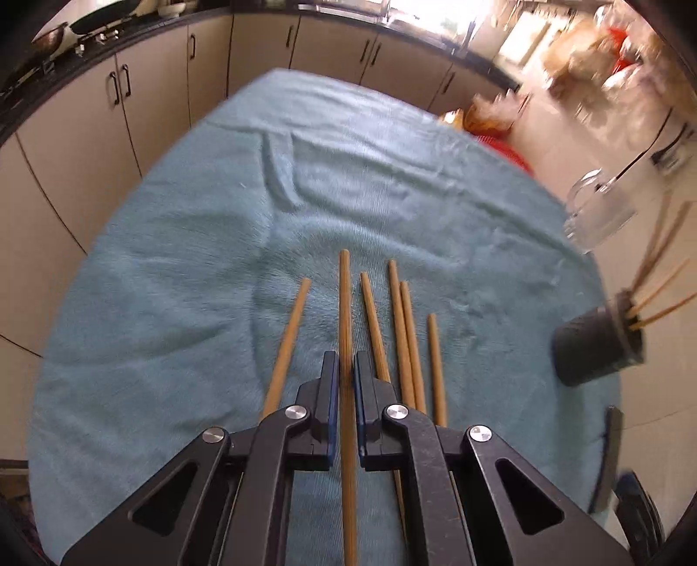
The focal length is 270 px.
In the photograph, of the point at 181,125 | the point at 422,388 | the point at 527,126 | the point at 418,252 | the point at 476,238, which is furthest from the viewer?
the point at 181,125

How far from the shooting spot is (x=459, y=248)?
236mm

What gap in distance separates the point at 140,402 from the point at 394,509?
16.6cm

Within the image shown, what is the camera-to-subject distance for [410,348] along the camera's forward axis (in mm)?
174

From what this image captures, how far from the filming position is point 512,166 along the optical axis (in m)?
0.40

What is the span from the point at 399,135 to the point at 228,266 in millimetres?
276

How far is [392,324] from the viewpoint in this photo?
0.594ft

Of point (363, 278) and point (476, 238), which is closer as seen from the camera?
point (363, 278)

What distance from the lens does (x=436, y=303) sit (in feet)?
0.66

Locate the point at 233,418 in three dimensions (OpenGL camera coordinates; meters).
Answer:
(-0.062, -0.071, -0.126)

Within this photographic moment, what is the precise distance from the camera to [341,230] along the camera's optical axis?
0.667 ft

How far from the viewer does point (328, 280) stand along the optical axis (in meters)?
0.18

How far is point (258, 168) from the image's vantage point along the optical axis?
210mm

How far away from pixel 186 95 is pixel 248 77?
0.40 metres

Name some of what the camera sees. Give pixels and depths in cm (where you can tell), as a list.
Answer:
- clear glass mug (599, 213)
- blue towel (183, 270): 15.3 cm

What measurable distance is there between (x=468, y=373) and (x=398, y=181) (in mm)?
193

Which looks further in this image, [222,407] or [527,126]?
[527,126]

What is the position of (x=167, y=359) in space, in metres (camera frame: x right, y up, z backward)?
(-0.104, -0.041, -0.128)
